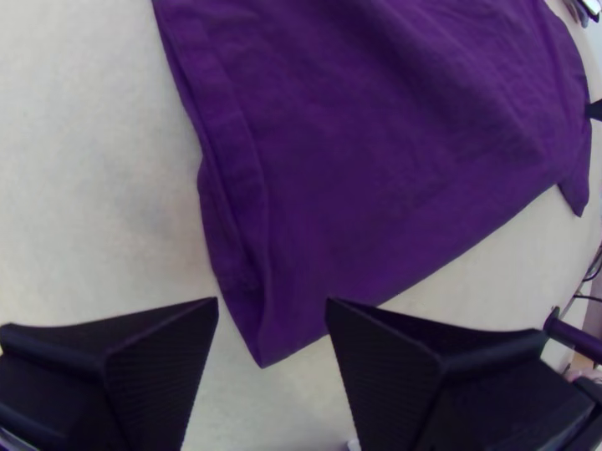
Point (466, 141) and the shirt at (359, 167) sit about 3.4 in from each other.
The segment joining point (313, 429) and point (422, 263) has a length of 5.5 in.
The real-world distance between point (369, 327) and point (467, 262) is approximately 6.1 in.
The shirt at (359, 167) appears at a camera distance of 5.6 in.
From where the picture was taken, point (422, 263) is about 6.5 in away.
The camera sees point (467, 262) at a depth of 7.3 in.
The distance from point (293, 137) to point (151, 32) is 3.7 in.
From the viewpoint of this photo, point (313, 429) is 6.7 in away.
